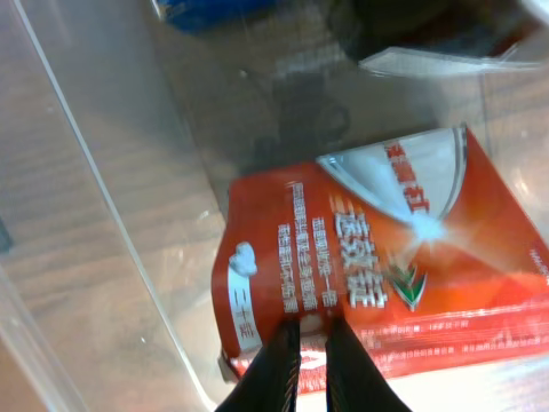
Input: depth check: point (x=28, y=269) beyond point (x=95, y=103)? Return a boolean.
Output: True
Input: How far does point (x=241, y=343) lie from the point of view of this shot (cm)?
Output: Around 9.4 cm.
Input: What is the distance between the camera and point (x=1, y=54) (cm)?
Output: Around 14.4 cm.
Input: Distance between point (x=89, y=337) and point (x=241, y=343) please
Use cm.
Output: Around 12.0 cm.
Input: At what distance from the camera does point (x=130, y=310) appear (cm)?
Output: Around 17.5 cm.
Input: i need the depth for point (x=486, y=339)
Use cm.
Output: Around 8.9 cm.
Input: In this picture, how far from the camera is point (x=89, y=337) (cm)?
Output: Around 18.1 cm.
